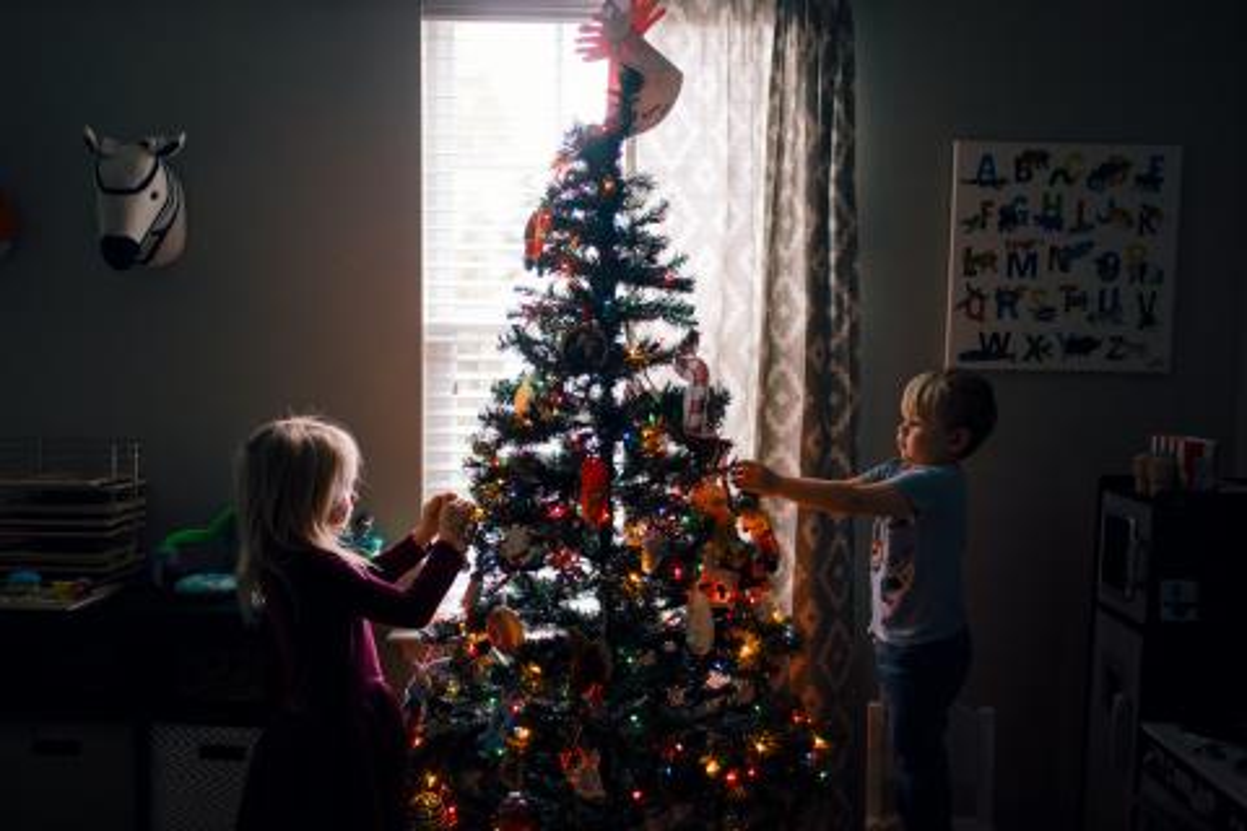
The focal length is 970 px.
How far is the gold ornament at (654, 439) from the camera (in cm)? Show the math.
Edges: (655, 421), (655, 457)
Actual size ≈ 7.0 cm
Size in pixels = 457 − 421 = 36 px
Depth = focal length × actual size ÷ size in pixels = 970 × 7.0 ÷ 36 = 188.6 cm
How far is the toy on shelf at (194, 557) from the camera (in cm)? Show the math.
Edges: (226, 507), (226, 595)
Actual size ≈ 22.9 cm
Size in pixels = 595 − 507 = 88 px
Depth = focal length × actual size ÷ size in pixels = 970 × 22.9 ÷ 88 = 252.4 cm
